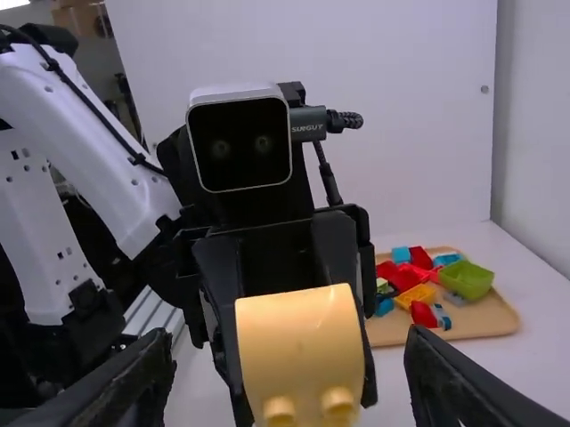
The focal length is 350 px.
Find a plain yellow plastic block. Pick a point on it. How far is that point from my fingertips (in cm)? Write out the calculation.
Where the fingertips would meet: pixel (288, 345), depth ≈ 9.5 cm
Plain yellow plastic block: pixel (299, 338), depth ≈ 9.3 cm
Forward = object depth − fingertip depth = 9.3 − 9.5 = -0.2 cm
Right of the fingertips ≈ 0.3 cm
Down from the fingertips ≈ -0.3 cm
Total distance = √(forward² + right² + down²) = √((-0.2)² + 0.3² + (-0.3)²) = 0.5 cm
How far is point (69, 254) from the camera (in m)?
0.362
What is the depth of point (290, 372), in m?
0.092
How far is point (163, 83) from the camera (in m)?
0.766
